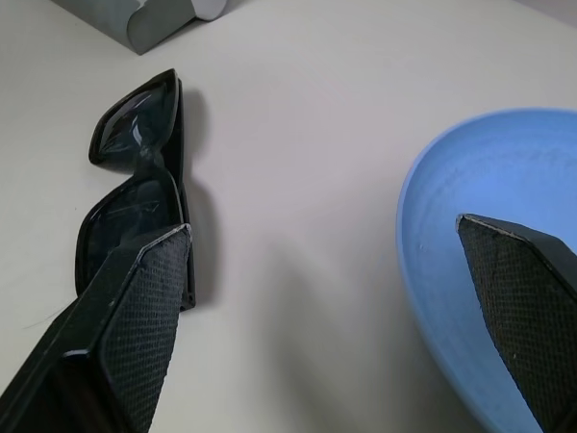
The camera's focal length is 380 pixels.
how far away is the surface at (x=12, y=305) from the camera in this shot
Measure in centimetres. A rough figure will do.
15 centimetres
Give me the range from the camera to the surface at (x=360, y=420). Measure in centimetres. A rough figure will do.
14 centimetres
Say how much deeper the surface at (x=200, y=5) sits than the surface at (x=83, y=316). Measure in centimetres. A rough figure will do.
23 centimetres
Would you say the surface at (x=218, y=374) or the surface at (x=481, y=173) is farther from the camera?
the surface at (x=481, y=173)
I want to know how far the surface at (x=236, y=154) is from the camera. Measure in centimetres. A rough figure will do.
21 centimetres
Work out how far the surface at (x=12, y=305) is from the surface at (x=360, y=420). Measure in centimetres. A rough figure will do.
14 centimetres
